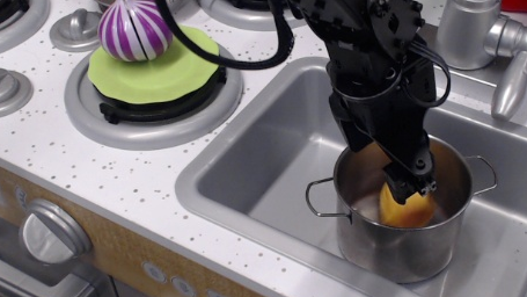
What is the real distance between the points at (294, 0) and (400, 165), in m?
0.141
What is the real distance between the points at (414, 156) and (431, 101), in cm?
3.8
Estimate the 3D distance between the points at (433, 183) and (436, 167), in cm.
1.6
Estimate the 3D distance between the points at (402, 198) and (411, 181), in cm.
2.0
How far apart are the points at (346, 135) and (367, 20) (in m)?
0.155
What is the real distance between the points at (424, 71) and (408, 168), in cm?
5.8
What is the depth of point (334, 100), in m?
0.452
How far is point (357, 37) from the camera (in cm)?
35.2
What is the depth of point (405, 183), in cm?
41.9
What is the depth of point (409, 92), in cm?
39.9
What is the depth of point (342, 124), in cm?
46.1
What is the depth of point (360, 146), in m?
0.488
